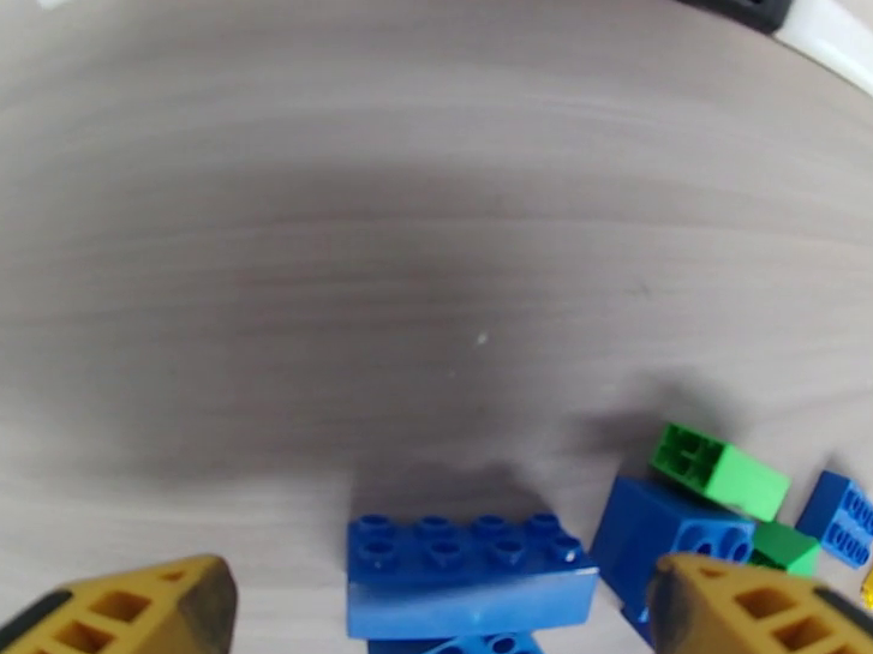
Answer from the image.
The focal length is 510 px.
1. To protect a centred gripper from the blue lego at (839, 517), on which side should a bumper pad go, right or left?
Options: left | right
right
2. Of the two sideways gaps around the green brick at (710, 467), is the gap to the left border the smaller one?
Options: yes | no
no
